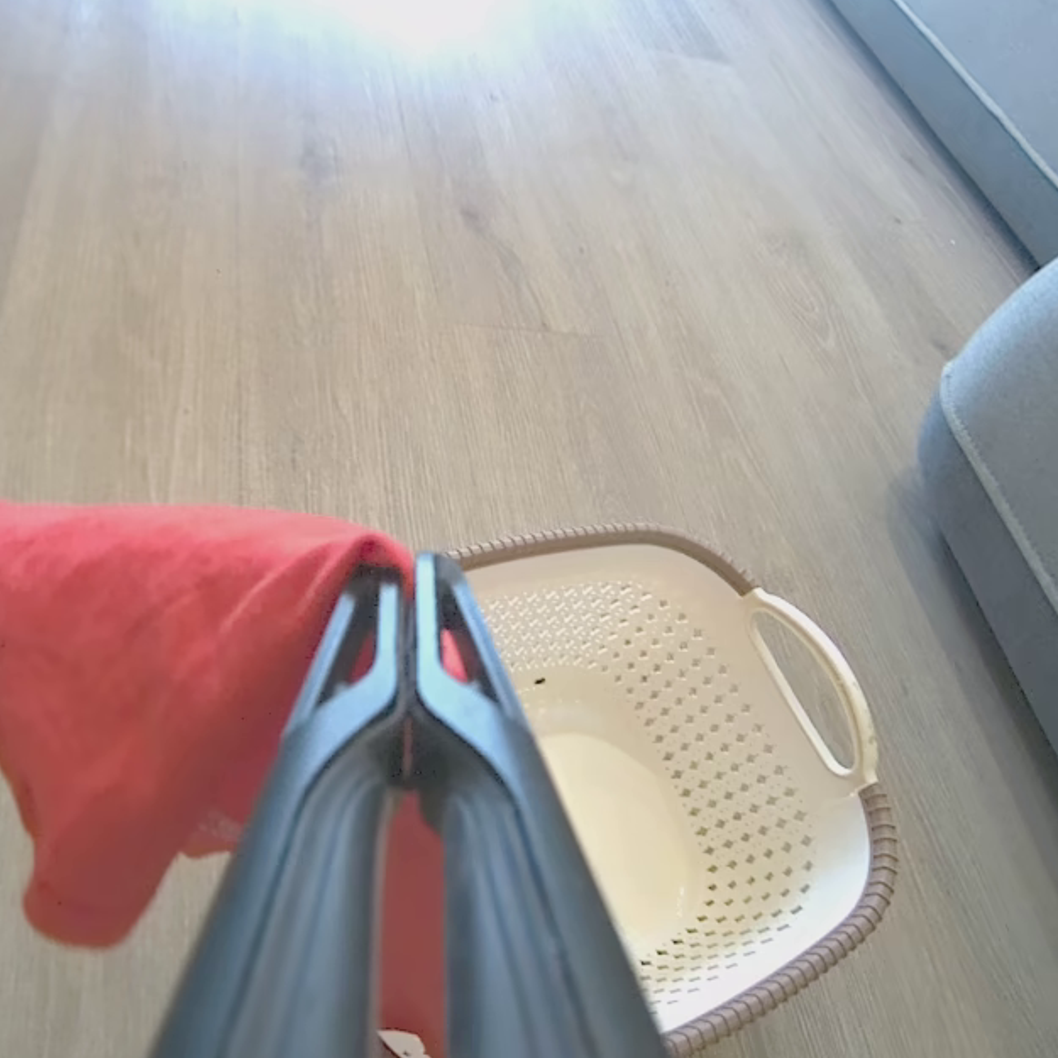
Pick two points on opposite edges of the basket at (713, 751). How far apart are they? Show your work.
True span ≈ 23.3 cm
Endpoints: (616, 527), (812, 979)
Span in the image = √((812 − 616)² + (979 − 527)²) = 493 px
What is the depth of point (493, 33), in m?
1.111
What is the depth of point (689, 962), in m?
0.439
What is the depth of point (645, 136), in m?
1.050
